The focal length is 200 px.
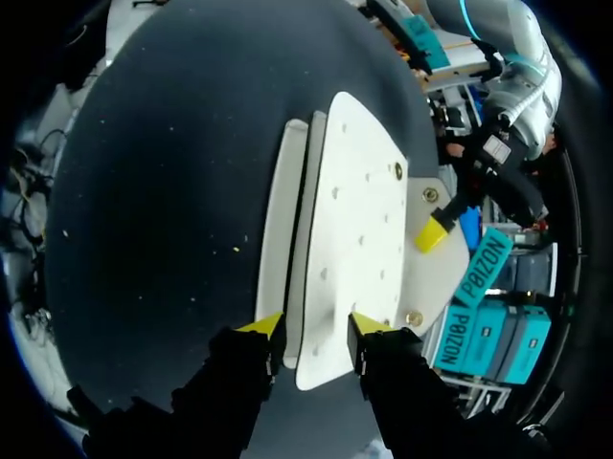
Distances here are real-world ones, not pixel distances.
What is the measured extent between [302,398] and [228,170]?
230 millimetres

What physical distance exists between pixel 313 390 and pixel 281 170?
0.746ft

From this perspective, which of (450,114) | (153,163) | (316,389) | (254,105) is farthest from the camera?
(450,114)

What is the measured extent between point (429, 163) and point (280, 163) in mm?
450

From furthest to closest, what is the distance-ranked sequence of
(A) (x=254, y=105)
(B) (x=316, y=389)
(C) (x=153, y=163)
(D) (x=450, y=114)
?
1. (D) (x=450, y=114)
2. (B) (x=316, y=389)
3. (A) (x=254, y=105)
4. (C) (x=153, y=163)

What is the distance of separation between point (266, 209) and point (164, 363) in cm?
13.8

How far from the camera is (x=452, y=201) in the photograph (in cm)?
17.7

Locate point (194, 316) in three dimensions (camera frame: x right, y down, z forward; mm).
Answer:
(-80, 51, 108)

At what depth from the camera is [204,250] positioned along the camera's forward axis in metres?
0.12

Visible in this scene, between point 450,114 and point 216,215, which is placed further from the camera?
point 450,114

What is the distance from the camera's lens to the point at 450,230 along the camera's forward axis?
0.605ft

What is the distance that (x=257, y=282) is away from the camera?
5.58 inches

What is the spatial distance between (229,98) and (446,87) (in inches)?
148.71

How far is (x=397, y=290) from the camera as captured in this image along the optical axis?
0.19 m

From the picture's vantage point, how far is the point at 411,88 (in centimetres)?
41.6

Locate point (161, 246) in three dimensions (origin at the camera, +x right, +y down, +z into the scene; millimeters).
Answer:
(-93, 5, 95)

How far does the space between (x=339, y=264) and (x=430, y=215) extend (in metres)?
0.13

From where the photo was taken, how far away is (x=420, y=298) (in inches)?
7.88

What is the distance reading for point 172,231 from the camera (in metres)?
0.10

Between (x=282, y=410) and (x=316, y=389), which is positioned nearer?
(x=282, y=410)

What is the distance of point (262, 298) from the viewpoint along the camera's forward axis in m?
0.14

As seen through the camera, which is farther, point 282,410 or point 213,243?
point 282,410

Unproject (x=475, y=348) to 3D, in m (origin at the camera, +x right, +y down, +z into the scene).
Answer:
(0.753, 0.528, 0.636)
